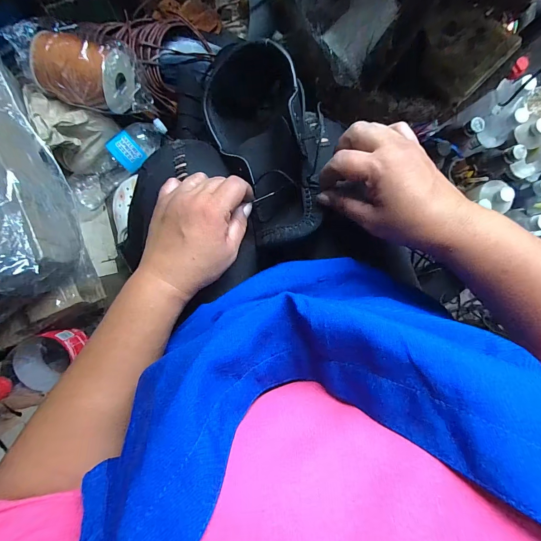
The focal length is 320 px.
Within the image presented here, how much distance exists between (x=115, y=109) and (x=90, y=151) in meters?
0.113

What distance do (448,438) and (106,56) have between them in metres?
0.687

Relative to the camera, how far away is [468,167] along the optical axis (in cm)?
64.7

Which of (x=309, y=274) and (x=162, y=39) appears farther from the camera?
(x=162, y=39)

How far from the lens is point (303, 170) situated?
309 mm

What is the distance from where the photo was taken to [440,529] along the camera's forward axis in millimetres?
126

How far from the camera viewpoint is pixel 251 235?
0.357 meters

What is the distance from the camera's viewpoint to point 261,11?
2.310 feet

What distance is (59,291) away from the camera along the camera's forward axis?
52.0cm

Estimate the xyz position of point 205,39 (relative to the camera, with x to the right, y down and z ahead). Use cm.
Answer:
(-14.3, -50.9, 70.3)

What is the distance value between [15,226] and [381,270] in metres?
0.404

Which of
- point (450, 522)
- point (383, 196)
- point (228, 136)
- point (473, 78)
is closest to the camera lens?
point (450, 522)

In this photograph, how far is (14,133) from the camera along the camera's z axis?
47.7cm

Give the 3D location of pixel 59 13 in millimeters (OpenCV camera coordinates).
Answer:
(-432, -527, 654)

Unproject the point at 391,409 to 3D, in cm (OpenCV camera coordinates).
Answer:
(6.0, 6.9, 15.7)

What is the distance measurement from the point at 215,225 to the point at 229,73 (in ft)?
0.598

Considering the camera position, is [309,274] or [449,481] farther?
[309,274]

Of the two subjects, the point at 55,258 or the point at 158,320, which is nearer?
the point at 158,320

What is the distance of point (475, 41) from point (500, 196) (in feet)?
1.028

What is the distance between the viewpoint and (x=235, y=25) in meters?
0.752

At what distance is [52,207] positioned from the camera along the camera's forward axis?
1.603 feet

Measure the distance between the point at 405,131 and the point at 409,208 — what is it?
0.279 ft

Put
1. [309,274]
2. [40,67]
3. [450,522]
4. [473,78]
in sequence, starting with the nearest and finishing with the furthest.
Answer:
1. [450,522]
2. [309,274]
3. [473,78]
4. [40,67]
